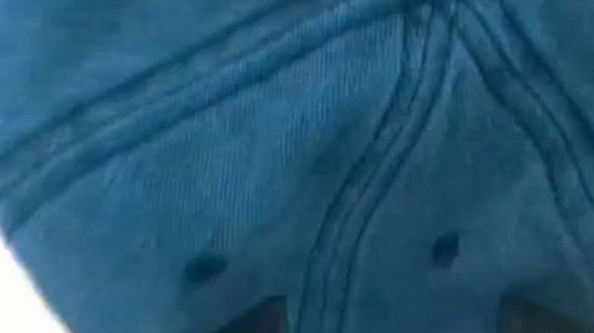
| gap fingertips the faded blue denim cap | 4 cm |
